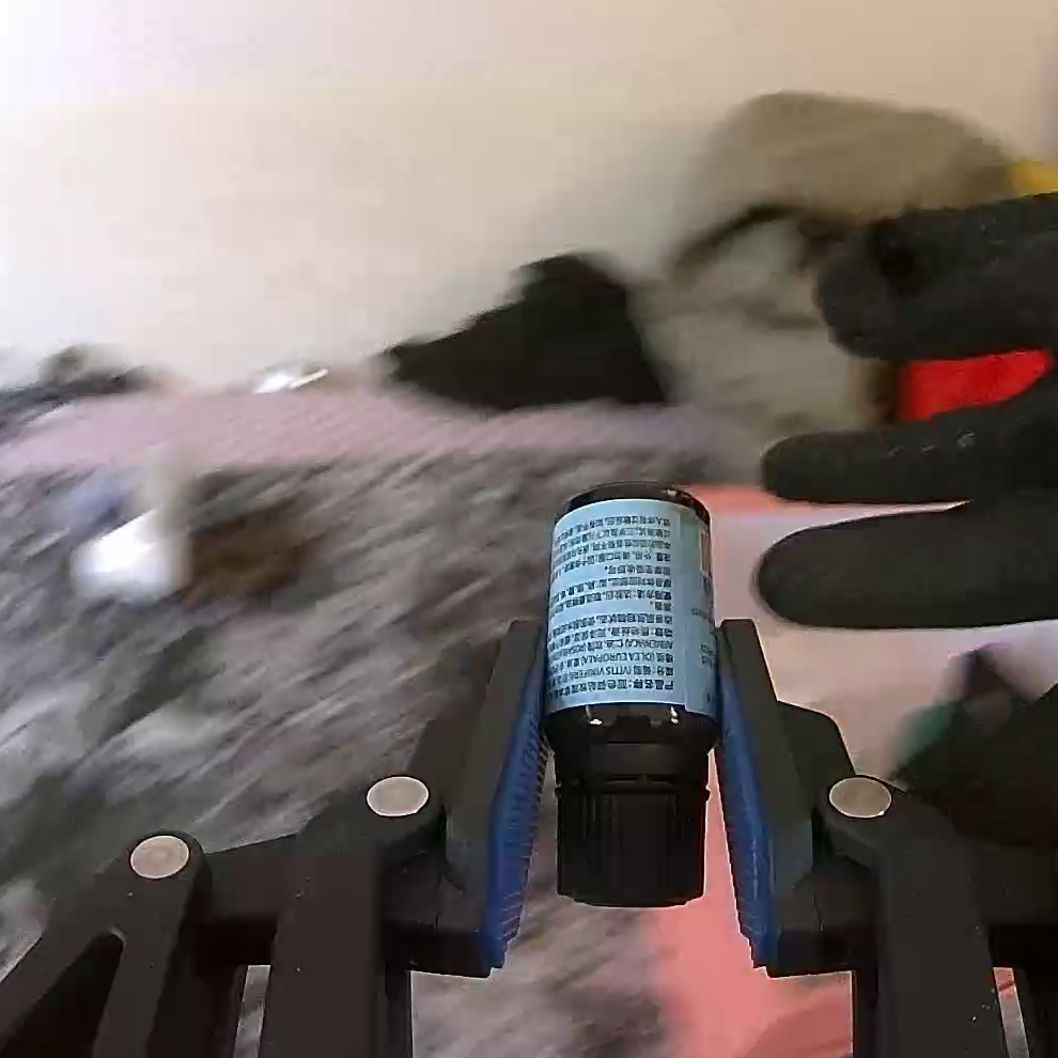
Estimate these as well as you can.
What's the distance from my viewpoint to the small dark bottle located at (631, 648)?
10.0 cm

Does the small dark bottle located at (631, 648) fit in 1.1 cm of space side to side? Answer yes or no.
no

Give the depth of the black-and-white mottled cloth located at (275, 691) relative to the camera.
44.4 cm

